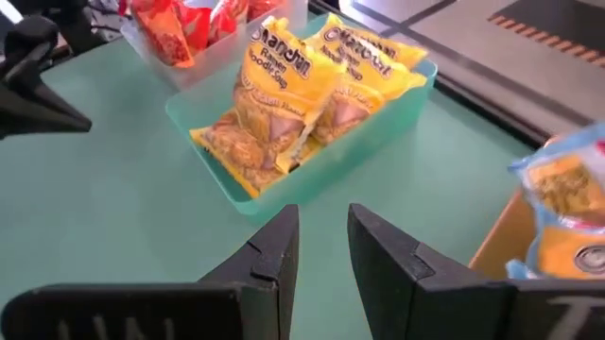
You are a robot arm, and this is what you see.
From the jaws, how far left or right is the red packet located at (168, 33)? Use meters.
0.174 left
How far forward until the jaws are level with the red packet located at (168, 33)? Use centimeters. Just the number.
31.0
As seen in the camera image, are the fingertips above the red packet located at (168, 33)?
no
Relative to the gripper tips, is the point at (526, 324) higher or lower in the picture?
lower
